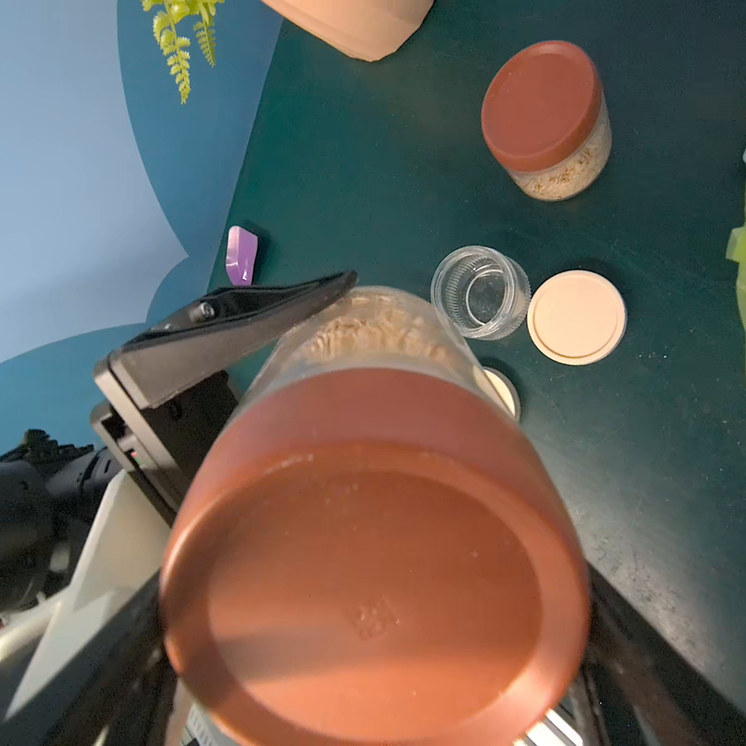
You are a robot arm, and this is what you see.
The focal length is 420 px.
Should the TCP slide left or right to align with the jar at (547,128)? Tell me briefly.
The answer is right.
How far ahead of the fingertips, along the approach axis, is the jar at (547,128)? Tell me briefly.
27.3 centimetres in the pointing direction.
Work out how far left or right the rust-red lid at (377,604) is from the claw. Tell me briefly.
Just about 0.3 centimetres to the right.
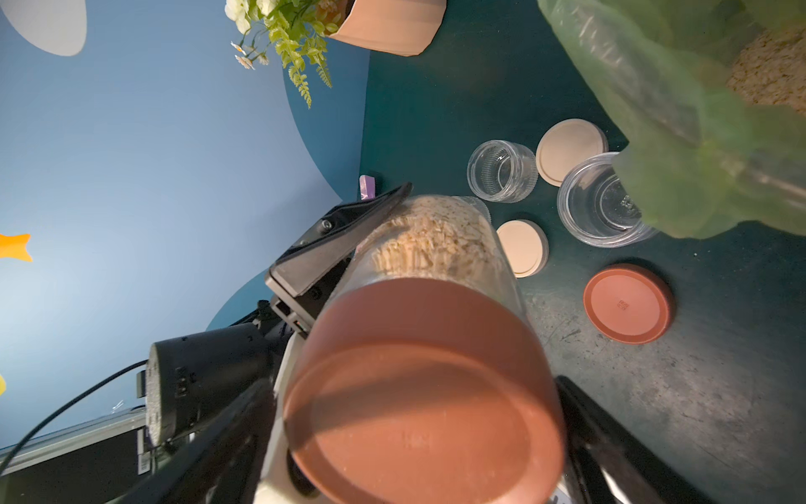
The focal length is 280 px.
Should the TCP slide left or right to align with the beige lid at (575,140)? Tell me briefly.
The answer is right.
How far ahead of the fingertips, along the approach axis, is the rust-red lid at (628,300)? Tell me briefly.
19.5 centimetres in the pointing direction.
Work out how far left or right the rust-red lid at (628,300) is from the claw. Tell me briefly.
Just about 25.2 centimetres to the right.
